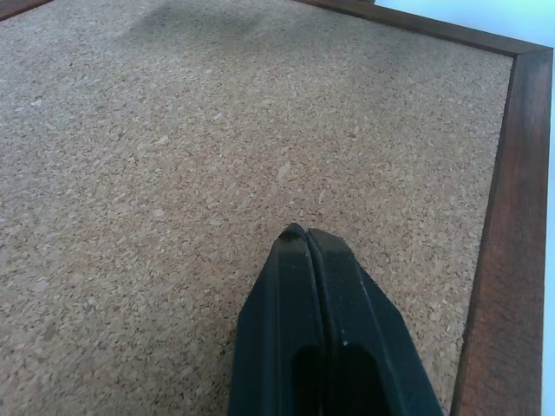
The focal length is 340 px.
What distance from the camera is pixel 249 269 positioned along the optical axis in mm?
101

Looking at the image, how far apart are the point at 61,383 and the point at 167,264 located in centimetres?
3.7

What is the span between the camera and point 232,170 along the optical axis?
0.125 metres

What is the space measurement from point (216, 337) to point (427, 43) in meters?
0.198

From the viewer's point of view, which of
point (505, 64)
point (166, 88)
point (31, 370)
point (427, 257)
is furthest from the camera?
point (505, 64)

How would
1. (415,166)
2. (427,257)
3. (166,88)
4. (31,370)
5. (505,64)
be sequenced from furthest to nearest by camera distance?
(505,64) → (166,88) → (415,166) → (427,257) → (31,370)

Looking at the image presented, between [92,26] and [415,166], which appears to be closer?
[415,166]

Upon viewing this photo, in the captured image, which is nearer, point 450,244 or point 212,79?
point 450,244

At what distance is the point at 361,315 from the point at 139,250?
7.0cm

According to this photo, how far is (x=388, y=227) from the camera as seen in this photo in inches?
4.45

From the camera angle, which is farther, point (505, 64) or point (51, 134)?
point (505, 64)

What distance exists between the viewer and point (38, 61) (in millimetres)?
164

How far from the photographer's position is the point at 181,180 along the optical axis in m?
0.120

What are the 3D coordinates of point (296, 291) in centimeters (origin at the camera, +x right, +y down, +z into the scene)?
(0.4, 1.6, 6.6)

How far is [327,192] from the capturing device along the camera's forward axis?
12.1 cm

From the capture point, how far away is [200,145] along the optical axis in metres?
0.132

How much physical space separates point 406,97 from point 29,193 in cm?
15.8

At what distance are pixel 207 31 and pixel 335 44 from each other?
0.072 m

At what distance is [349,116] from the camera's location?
0.148m

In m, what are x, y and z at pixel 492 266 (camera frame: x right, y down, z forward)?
(0.067, 0.017, 0.106)

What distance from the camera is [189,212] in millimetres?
112

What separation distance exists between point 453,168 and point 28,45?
0.210 meters

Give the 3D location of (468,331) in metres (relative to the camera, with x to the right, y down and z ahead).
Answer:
(0.053, 0.033, 0.093)
